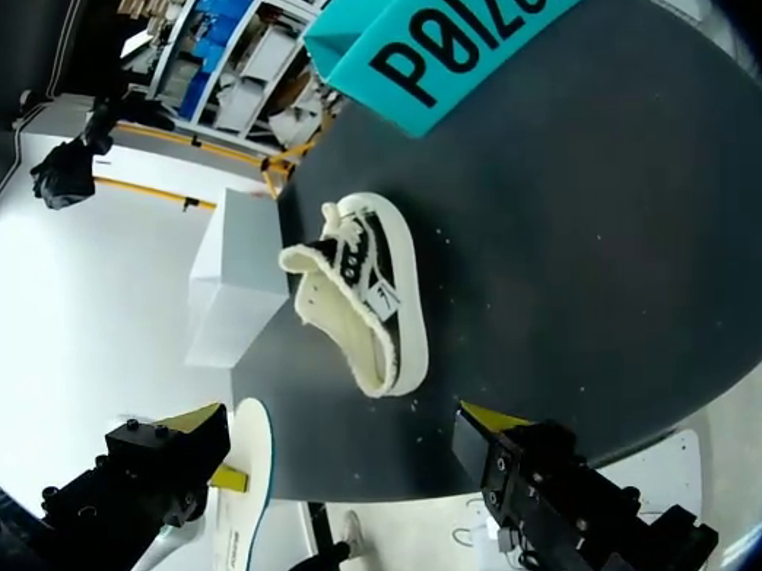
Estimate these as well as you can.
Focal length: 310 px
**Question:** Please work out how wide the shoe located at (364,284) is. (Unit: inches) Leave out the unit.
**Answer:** 5.5

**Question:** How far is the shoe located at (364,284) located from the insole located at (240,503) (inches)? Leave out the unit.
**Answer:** 10.4

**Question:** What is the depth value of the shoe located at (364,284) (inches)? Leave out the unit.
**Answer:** 12.1

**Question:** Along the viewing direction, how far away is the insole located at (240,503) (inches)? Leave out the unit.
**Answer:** 10.2

